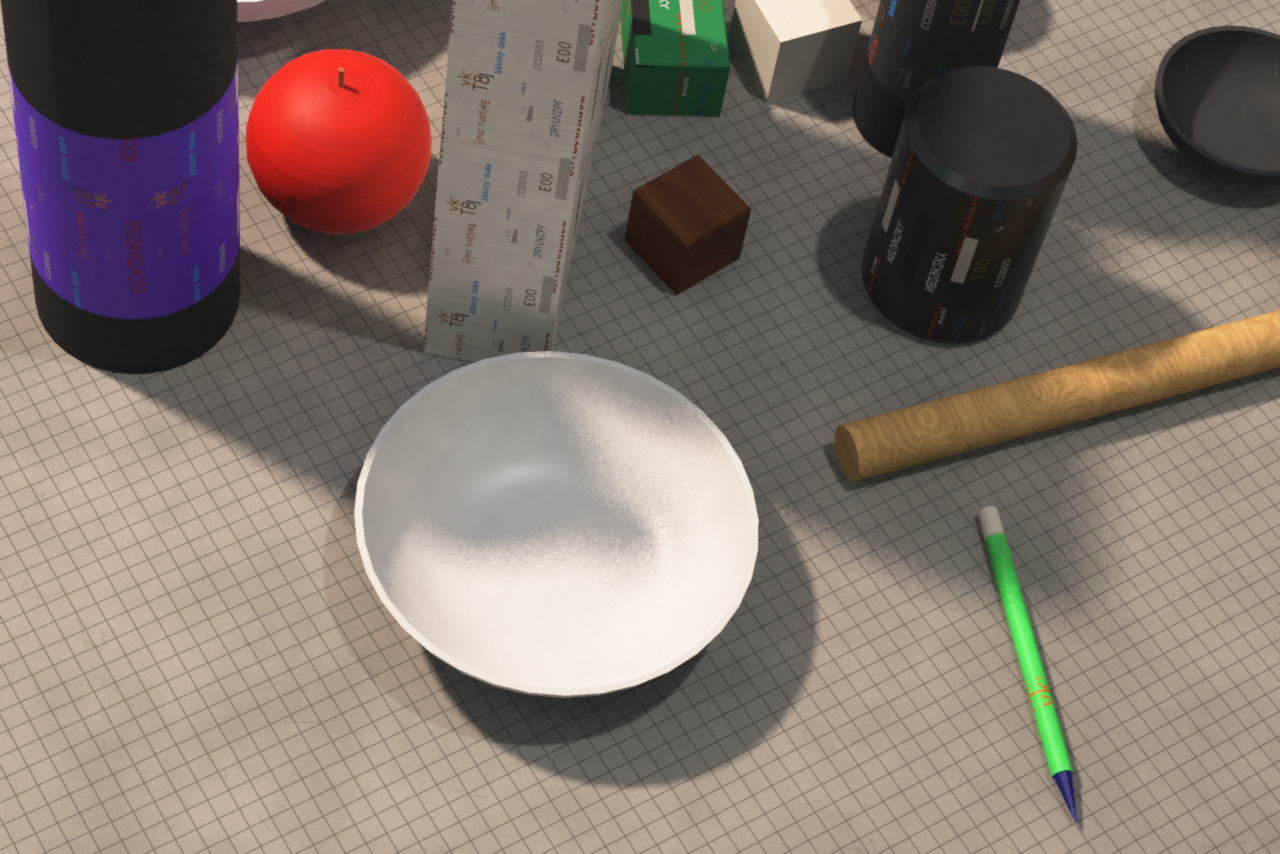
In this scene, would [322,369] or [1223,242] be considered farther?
[1223,242]

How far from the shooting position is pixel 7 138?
1217mm

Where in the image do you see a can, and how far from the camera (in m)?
[967,203], 1.129 m

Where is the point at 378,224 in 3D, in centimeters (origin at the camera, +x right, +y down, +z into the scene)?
(-11.5, -8.9, 119.1)

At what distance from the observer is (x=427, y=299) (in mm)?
1145

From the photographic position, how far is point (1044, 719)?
3.613ft

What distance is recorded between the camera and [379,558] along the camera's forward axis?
108.4 cm

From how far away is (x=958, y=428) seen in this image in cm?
116.0

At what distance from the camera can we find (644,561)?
112.6cm

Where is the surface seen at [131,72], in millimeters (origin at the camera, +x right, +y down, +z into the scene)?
(-187, -130, 996)

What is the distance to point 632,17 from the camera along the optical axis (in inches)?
49.37

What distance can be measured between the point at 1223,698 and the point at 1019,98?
10.50 inches

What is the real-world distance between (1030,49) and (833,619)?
34.6 centimetres

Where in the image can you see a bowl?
[1224, 102]

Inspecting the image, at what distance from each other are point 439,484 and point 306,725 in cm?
12.0

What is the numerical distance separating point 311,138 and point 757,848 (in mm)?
354

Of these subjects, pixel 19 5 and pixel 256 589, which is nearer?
pixel 19 5

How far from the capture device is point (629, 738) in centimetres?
108.4

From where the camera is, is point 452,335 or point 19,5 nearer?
point 19,5
